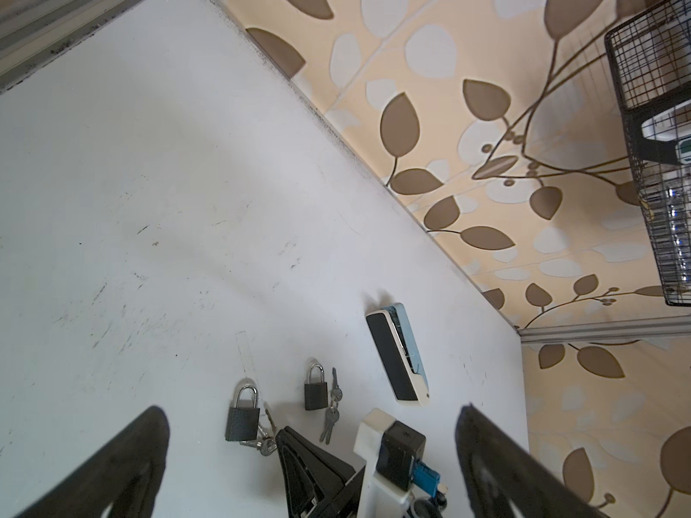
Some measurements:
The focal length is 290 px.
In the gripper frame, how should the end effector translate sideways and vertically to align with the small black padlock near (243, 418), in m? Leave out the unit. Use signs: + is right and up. (-0.070, -0.184)
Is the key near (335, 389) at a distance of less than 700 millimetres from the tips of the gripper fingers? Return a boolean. true
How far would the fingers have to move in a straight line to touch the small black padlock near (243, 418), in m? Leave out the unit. 0.241
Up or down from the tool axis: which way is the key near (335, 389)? down
